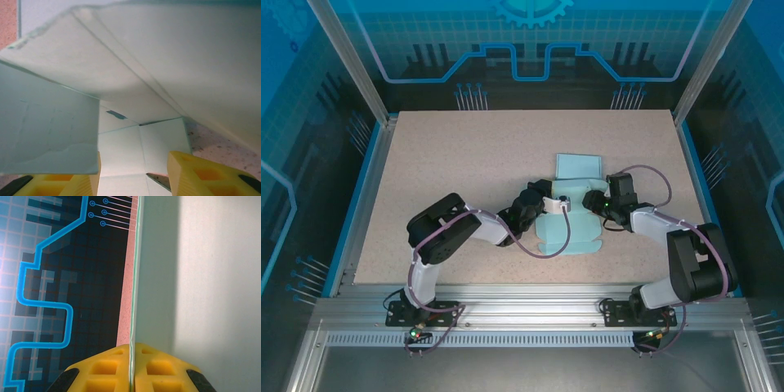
* **point [83, 221] range from camera (cm):** 48.2
* **measured depth of point [76, 231] (cm):** 47.5
* **sensor-to-point [99, 315] distance (cm):** 49.1
* **depth at point [52, 341] (cm):** 45.3
